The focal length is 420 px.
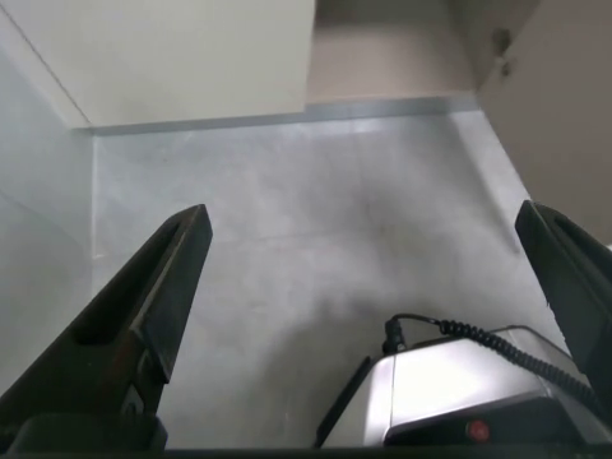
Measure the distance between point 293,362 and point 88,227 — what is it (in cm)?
48.3

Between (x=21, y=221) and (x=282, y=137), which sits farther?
(x=282, y=137)

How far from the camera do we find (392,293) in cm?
84.6

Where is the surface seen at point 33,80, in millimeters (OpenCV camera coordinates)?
(-415, -227, 661)

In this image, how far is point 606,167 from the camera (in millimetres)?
615

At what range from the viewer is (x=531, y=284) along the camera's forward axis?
0.865 metres

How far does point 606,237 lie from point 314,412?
0.591 m

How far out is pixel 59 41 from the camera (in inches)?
23.85

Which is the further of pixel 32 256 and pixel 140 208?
pixel 140 208

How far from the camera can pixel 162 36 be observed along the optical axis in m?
0.622

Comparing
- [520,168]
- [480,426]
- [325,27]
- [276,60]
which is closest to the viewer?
[480,426]

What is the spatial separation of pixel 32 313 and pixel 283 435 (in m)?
0.452

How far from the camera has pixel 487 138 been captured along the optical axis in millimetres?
998

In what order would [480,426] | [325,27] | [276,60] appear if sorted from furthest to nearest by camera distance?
[325,27] > [276,60] > [480,426]

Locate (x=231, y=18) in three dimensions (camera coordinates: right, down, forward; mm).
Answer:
(-106, -306, 609)

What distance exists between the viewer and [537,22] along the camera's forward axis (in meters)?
0.676

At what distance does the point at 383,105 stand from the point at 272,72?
0.931 ft

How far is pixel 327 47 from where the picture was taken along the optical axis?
0.890 metres

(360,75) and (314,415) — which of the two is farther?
(360,75)

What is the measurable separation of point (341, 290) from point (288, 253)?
0.435ft

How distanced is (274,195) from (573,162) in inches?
22.78

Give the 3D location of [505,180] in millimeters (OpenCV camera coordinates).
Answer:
(482, -119, 959)

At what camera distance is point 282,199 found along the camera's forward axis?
91.2cm
